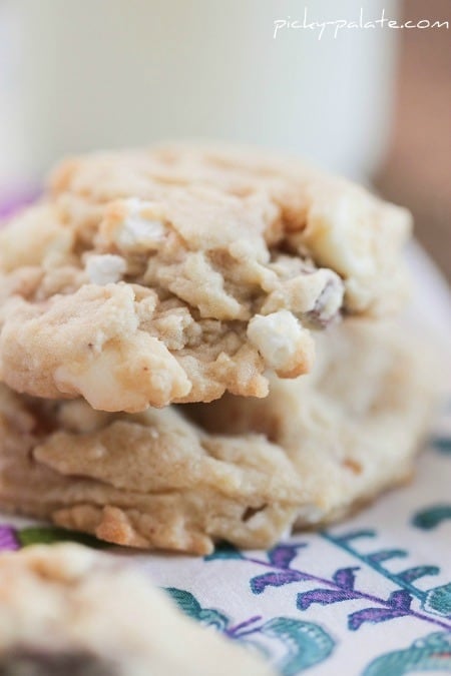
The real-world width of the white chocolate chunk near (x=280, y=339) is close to 0.3 in.
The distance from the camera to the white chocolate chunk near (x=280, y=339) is 8.7 in.
